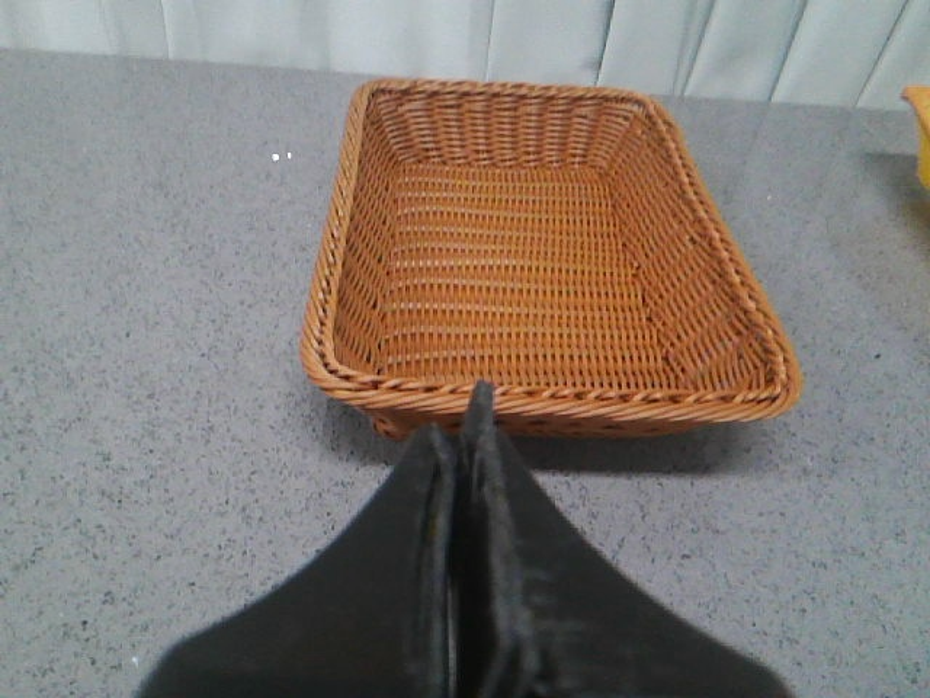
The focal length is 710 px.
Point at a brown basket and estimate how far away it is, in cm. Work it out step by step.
Position in the image: (348, 231)
Opposite edges: (317, 258), (743, 258)
Apparent span = 743 - 317 = 426 px
True span ≈ 24.3 cm
Depth = focal length * true span / apparent span = 710 * 24.3 / 426 = 40.5 cm
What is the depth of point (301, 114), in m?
0.653
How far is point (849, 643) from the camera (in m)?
0.317
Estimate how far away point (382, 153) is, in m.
0.547
